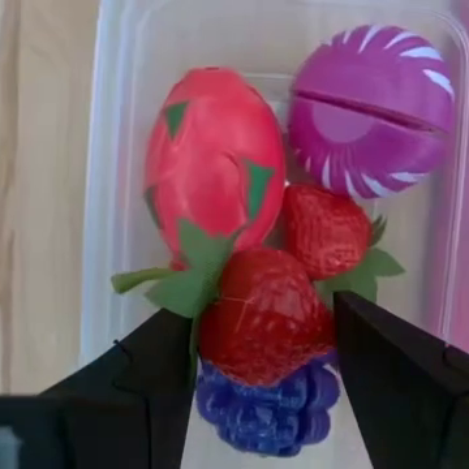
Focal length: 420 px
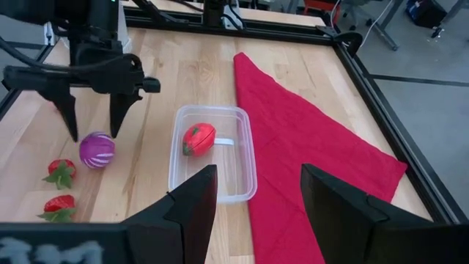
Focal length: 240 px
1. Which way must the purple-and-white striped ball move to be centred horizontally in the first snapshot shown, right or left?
Left
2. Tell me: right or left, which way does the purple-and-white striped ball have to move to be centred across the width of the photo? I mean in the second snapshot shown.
Right
